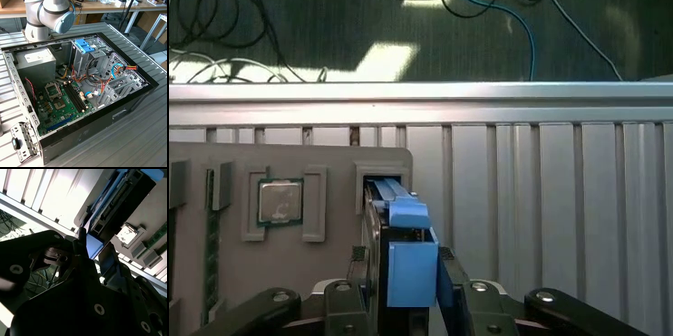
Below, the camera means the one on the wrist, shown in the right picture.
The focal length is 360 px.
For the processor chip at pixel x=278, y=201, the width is 3.4cm.
